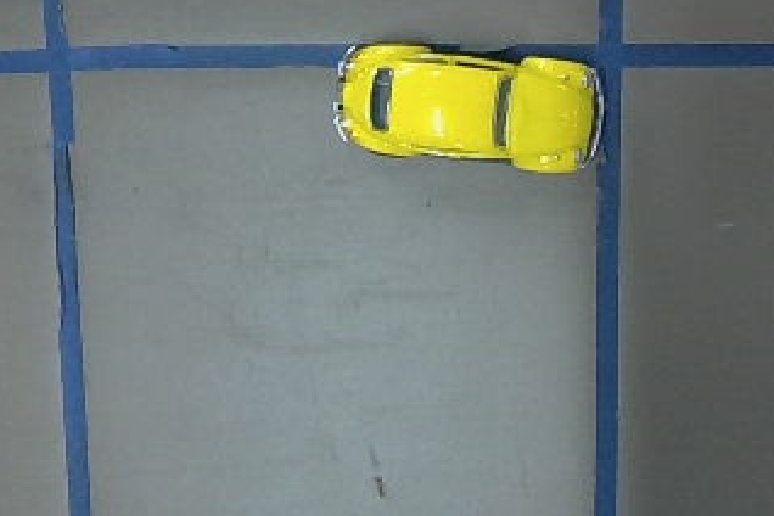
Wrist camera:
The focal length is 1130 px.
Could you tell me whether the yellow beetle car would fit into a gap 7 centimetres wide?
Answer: Yes
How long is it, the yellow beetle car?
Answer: 11.1 centimetres
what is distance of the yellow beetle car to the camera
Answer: 45.8 centimetres
